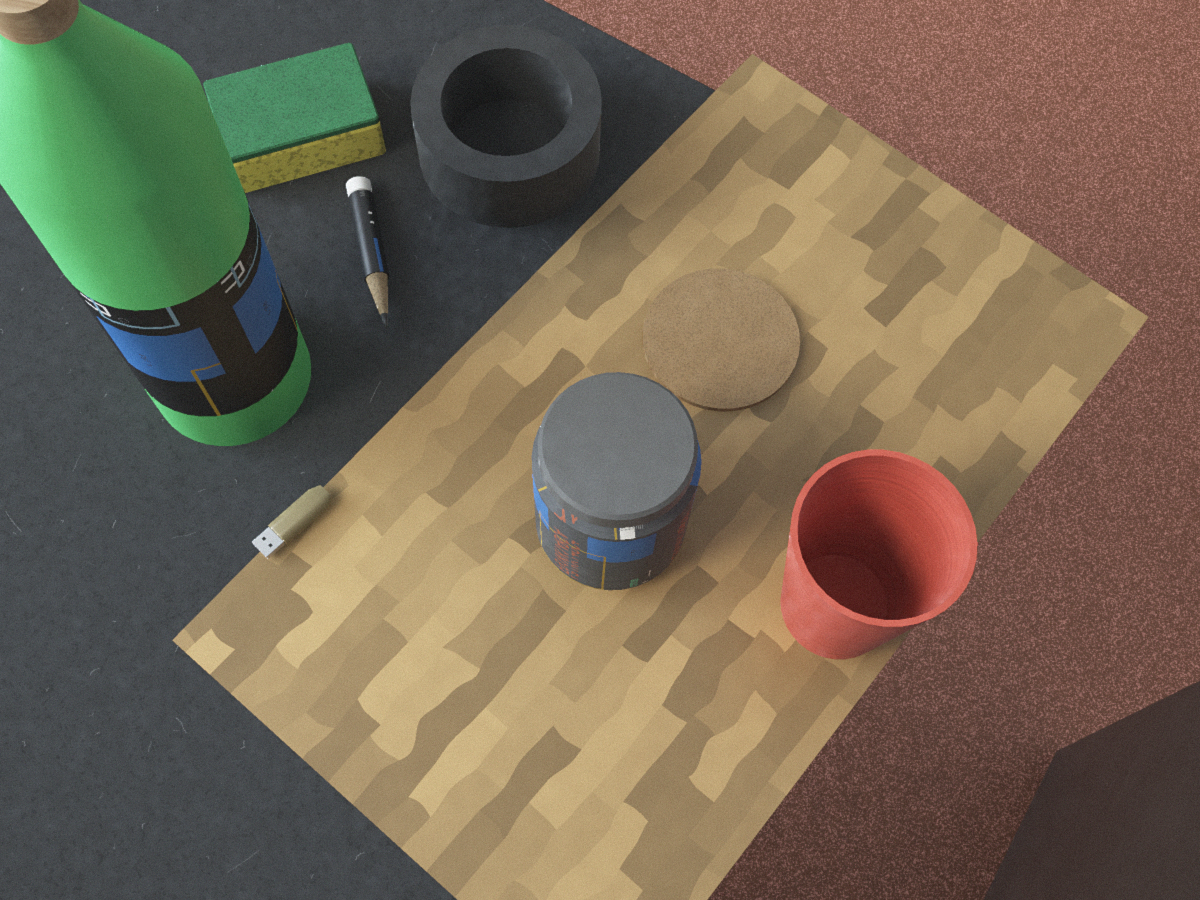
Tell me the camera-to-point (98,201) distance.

Around 501 millimeters.

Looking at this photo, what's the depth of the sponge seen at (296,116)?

Around 759 millimeters.

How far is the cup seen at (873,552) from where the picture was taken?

Around 680 millimeters.

